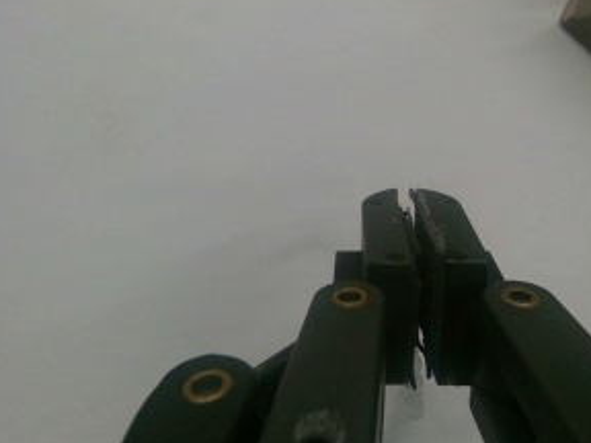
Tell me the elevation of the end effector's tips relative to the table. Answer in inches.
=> ~2.7in
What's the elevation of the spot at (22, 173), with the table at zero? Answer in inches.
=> ~0.0in
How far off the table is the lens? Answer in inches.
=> ~6.2in
